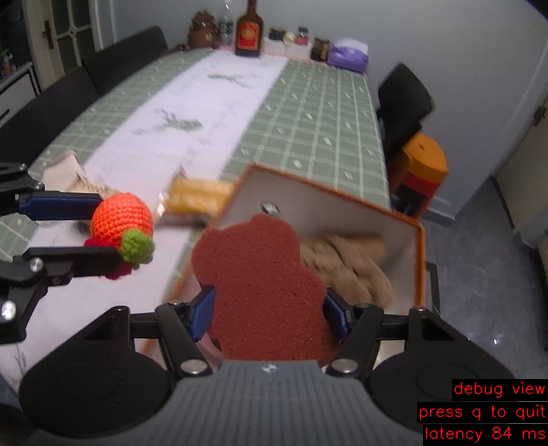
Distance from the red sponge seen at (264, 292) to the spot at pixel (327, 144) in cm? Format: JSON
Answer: {"result_cm": 43.5}
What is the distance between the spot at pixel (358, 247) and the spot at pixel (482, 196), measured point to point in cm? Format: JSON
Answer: {"result_cm": 220.2}
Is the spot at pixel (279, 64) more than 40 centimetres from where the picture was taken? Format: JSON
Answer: {"result": true}
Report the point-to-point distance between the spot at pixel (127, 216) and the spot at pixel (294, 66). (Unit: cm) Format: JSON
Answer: {"result_cm": 83.7}
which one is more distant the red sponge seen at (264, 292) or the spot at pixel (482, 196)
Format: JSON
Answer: {"result": "spot at pixel (482, 196)"}
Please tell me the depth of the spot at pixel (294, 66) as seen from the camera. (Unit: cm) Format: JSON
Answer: {"result_cm": 74.4}
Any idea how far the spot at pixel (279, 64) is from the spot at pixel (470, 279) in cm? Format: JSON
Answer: {"result_cm": 153.2}
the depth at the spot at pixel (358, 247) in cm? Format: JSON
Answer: {"result_cm": 27.7}
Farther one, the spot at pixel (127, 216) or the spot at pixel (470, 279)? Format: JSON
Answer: {"result": "spot at pixel (470, 279)"}
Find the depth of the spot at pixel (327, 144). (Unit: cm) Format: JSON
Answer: {"result_cm": 49.3}
